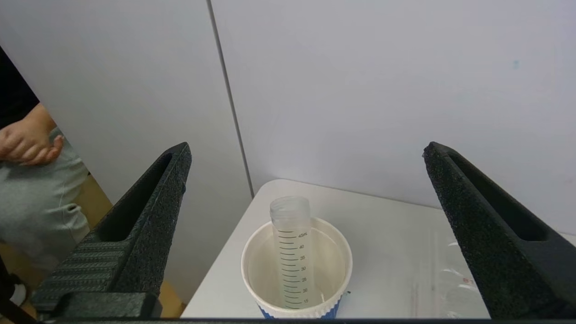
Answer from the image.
Quick check: how far is point [123, 127] from point [82, 263]? (Unit: centimetres) Digits only. 47.8
Quick check: how far is point [426, 220] from point [404, 229]? (Unit: centimetres) Digits only. 2.7
Quick check: how far is point [408, 288] from point [17, 245]? (Unit: centimetres) Digits only. 86.0
Does the gap between the lens and point [82, 263] exceed 3 cm? Yes
Depth reading at point [17, 245]? (Unit: centimetres) Digits only. 68.6
Which of point [408, 288] or point [123, 127] is the shorter distance from the camera? point [408, 288]
What's the camera depth reading for point [404, 229]? (Unit: centimetres) Digits only. 33.1
Give the depth of point [426, 220] relative to the camera. (Unit: centimetres) Digits only. 33.3
